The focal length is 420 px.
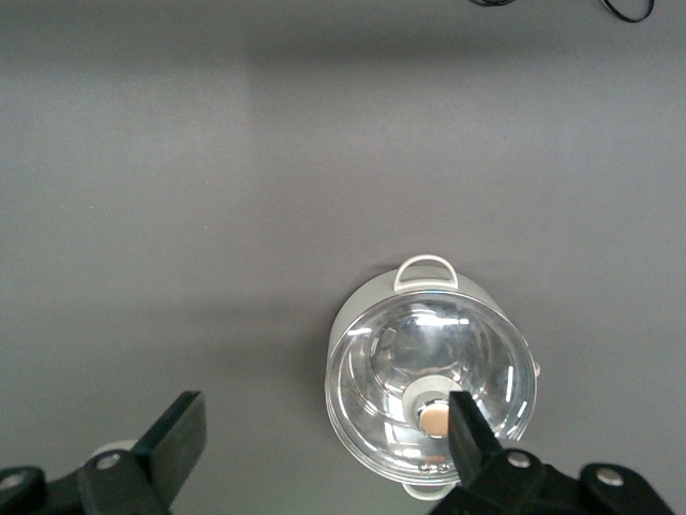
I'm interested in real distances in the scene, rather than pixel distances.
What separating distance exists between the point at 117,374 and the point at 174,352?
0.097 m

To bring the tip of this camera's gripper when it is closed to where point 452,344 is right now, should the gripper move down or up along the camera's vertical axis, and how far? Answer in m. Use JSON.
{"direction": "down", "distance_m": 0.056}

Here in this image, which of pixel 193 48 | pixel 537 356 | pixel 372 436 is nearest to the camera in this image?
pixel 372 436

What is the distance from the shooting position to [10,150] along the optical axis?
56.6 centimetres

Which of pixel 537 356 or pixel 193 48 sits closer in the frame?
pixel 193 48

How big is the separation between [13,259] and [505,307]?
708 millimetres

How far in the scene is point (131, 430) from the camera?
2.075 ft

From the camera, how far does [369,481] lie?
0.638m

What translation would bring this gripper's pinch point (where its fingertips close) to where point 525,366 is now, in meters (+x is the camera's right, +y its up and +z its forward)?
(0.218, -0.064, 0.312)

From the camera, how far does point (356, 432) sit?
482 millimetres

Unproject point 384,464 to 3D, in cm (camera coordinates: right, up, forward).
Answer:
(4.4, -23.5, 47.4)

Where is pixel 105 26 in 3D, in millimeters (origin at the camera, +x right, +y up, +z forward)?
(-314, 304, 537)

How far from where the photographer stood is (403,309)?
0.554 meters

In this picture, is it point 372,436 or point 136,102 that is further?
point 136,102

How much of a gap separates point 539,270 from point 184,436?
54.6 centimetres

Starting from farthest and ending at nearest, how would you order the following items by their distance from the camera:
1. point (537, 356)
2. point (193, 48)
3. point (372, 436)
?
point (537, 356) → point (193, 48) → point (372, 436)

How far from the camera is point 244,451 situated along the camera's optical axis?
2.081 ft

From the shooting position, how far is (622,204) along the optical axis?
557mm

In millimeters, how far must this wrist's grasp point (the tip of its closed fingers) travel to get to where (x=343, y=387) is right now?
346

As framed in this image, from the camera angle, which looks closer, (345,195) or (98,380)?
(345,195)

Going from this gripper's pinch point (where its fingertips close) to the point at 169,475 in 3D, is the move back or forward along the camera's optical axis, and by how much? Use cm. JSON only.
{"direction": "back", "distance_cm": 3.9}

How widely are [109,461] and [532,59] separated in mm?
605

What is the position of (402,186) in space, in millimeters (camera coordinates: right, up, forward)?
(76, 98, 561)

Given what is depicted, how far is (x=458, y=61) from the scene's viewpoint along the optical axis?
1.750 feet

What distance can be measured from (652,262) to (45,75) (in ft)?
2.828

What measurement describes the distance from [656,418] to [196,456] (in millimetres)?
705

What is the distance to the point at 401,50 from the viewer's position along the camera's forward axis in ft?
1.748
